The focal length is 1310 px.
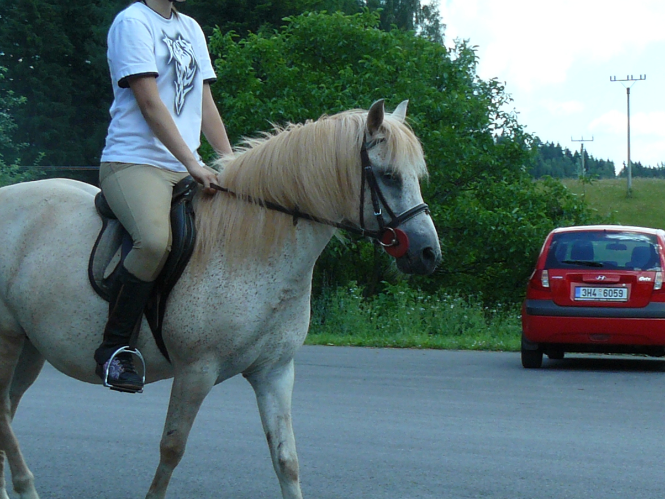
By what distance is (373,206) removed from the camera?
18.2ft

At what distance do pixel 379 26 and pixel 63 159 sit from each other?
17109 mm

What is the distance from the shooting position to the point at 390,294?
2504 centimetres

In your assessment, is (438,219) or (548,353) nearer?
(548,353)

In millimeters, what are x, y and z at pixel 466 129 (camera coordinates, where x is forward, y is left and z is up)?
(39024, -4022, 3577)

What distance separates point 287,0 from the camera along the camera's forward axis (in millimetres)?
57348

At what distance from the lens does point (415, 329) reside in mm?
22223

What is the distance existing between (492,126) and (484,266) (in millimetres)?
4566

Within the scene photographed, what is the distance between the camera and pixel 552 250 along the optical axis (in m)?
16.3

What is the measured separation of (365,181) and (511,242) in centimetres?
3142

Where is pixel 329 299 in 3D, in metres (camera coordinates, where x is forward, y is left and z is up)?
(24.68, 0.05, -0.93)

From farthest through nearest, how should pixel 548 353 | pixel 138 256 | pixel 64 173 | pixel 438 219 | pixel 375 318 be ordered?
pixel 64 173 > pixel 438 219 > pixel 375 318 > pixel 548 353 > pixel 138 256

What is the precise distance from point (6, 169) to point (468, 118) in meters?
13.4

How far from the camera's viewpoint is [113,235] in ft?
19.5

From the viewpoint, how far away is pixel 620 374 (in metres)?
15.5

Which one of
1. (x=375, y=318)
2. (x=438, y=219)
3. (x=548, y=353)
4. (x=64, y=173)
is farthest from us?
(x=64, y=173)

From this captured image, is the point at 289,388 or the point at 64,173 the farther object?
the point at 64,173

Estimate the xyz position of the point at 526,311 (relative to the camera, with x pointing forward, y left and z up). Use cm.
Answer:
(1616, -241, -77)

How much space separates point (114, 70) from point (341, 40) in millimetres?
35777

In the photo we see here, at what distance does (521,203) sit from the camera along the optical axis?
37949 millimetres

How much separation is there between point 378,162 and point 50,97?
55371 millimetres

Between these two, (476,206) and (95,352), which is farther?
(476,206)

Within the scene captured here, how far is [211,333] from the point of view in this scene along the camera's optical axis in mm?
5630
